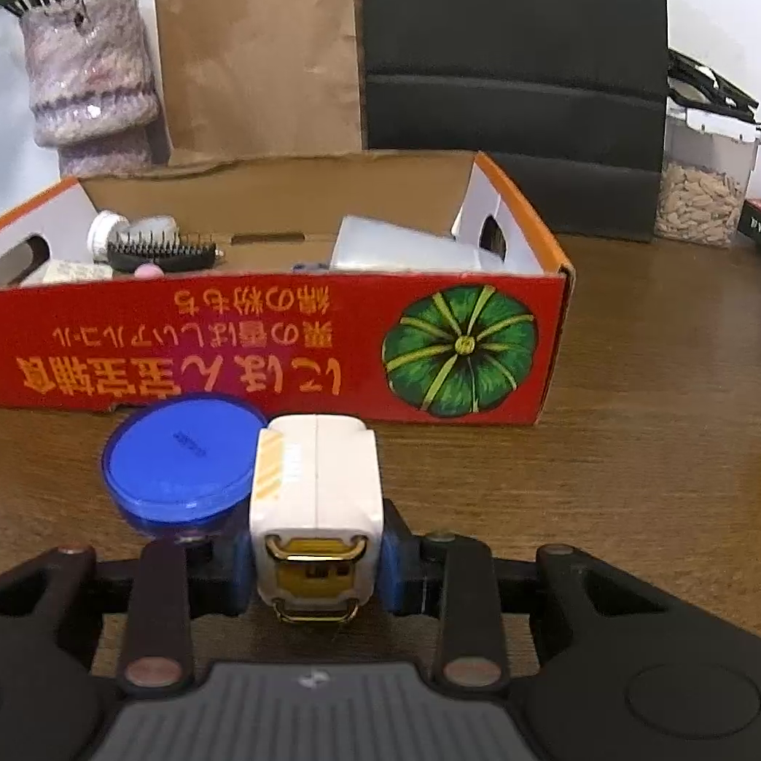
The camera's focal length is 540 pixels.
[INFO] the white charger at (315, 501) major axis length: 5.5 cm
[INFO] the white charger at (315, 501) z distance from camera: 12.0 cm
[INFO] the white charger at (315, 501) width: 2.9 cm
